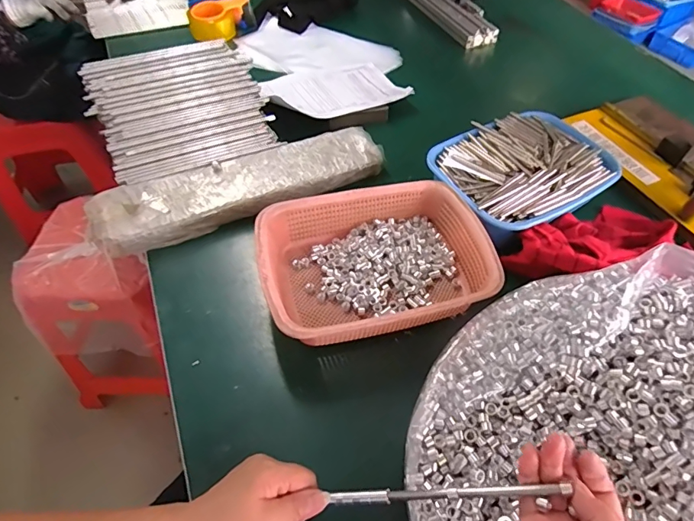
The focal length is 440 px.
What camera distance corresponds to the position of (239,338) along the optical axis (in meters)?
0.559

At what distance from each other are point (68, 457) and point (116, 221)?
2.747ft

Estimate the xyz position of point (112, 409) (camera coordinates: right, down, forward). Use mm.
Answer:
(-601, 385, 1169)

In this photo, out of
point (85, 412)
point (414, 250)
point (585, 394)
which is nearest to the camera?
point (585, 394)

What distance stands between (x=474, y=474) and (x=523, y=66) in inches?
43.01

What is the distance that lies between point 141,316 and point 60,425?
52.9 centimetres

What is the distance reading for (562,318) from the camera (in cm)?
46.5

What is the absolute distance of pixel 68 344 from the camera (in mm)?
1011

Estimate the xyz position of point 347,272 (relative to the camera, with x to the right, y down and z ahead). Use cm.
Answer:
(0.2, 1.6, 61.1)

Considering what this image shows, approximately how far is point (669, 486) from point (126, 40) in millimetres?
1255

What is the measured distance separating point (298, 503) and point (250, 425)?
0.124m

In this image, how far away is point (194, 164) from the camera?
0.707 m

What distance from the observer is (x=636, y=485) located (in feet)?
1.247

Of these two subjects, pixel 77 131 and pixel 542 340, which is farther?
pixel 77 131

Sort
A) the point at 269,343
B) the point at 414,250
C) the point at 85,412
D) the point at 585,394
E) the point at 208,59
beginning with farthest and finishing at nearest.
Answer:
1. the point at 85,412
2. the point at 208,59
3. the point at 414,250
4. the point at 269,343
5. the point at 585,394

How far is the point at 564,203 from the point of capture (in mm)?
622

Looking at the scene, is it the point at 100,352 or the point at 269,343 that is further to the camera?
the point at 100,352

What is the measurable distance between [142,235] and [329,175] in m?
0.287

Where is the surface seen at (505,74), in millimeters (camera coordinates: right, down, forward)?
(418, -487, 1124)

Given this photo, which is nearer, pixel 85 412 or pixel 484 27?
pixel 484 27

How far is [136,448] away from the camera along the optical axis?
1110mm

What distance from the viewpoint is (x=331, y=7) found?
1.114 meters

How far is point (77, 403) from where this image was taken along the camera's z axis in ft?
3.995
